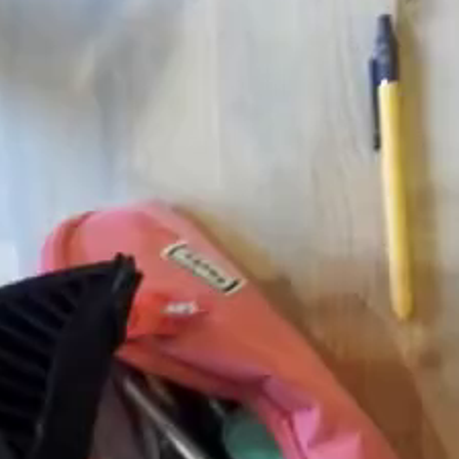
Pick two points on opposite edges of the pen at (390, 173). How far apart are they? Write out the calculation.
Physical size ~ 14.5 cm
Edge pixels: (381, 17), (399, 318)
Size in pixels = sqrt((399 - 381)**2 + (318 - 17)**2) = 302 px
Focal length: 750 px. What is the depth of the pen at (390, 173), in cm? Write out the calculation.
Distance from the camera = focal length * physical size / size in pixels = 750 * 14.5 / 302 = 36.0 cm
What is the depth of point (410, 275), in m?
0.359
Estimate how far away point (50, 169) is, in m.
0.400
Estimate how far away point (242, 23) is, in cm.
38.3
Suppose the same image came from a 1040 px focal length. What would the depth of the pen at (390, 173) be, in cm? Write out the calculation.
Distance from the camera = focal length * physical size / size in pixels = 1040 * 14.5 / 302 = 49.9 cm
